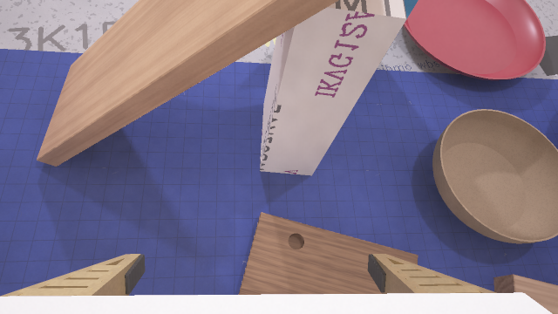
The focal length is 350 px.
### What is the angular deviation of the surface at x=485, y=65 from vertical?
Around 90°

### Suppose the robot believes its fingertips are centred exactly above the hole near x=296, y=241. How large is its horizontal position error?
Around 4cm

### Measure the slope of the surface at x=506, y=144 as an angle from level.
Around 49°

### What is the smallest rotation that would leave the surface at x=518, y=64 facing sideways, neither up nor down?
Around 55°

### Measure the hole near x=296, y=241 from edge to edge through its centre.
Around 1cm

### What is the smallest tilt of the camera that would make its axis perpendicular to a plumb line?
Around 64°

